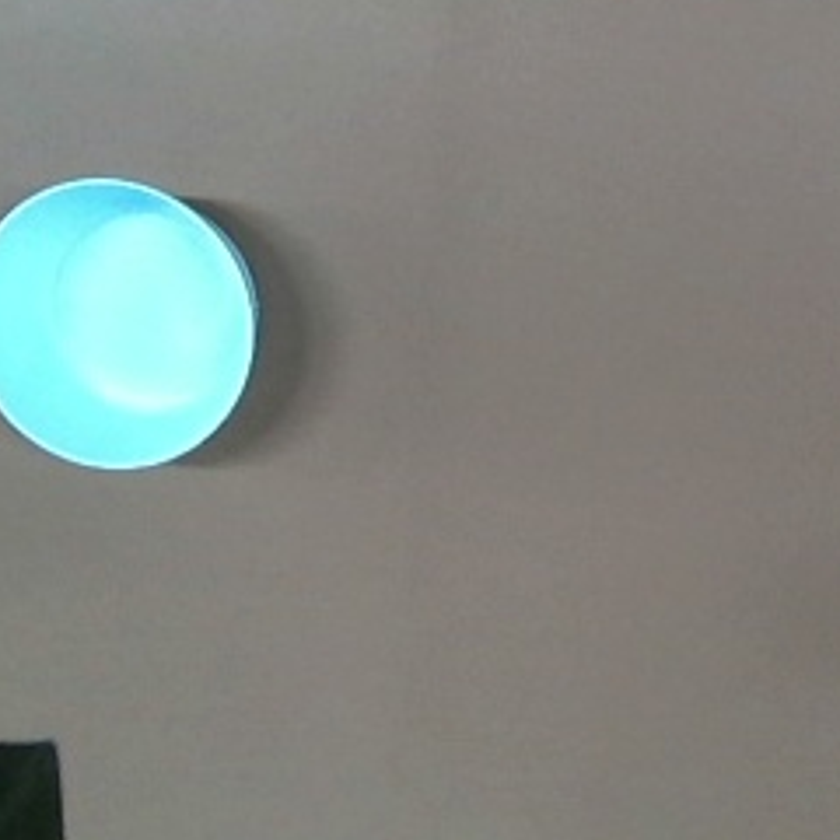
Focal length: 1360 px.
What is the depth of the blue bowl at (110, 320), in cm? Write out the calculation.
Physical size ≈ 12.0 cm
Edge pixels: (6, 217), (216, 428)
Size in the image = √((216 - 6)² + (428 - 217)²) = 298 px
Depth = focal length × physical size / size in the image = 1360 × 12.0 / 298 = 54.8 cm
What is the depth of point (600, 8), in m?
0.554
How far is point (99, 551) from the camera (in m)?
0.604
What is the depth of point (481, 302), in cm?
57.5
